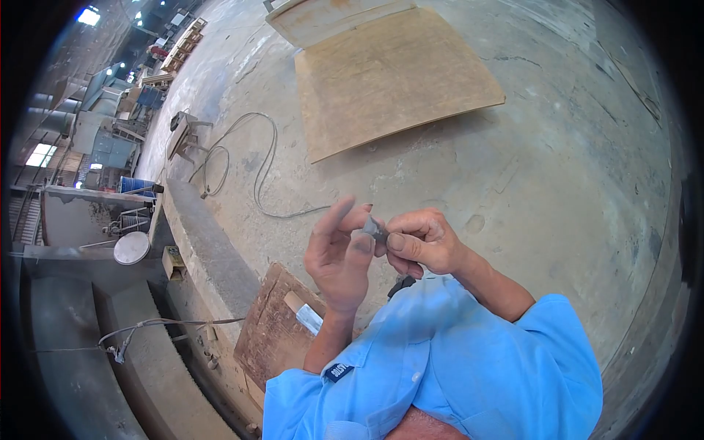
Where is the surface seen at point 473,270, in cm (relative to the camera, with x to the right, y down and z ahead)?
(15.0, 4.9, 24.8)

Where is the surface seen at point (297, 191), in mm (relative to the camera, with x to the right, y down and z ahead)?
(-407, -294, 1658)

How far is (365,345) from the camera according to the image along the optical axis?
262 mm

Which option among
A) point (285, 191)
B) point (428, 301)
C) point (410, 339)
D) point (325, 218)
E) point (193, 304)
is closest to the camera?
point (325, 218)

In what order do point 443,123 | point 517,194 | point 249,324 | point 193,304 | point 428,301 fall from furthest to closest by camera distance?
point 193,304
point 443,123
point 517,194
point 249,324
point 428,301

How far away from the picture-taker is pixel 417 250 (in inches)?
8.67

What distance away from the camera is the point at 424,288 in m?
0.416

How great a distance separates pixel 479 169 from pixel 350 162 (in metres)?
0.855

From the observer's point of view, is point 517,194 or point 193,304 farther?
point 193,304

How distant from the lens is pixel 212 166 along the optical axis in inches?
83.67

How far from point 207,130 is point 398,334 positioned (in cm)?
301.8

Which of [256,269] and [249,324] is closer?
[249,324]

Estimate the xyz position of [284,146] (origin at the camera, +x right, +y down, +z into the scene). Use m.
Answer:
(-0.555, -0.693, 1.716)

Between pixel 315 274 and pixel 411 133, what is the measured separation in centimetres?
137.5

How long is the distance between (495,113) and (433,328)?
1.466m

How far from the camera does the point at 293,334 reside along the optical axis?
0.854 m

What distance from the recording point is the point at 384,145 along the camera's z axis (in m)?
1.415

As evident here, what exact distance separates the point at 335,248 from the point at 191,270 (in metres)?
1.756

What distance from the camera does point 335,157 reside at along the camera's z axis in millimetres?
1534

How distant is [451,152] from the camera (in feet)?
4.084

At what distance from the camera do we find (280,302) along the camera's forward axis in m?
0.897

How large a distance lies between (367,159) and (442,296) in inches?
49.21

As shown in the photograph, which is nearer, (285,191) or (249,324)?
(249,324)
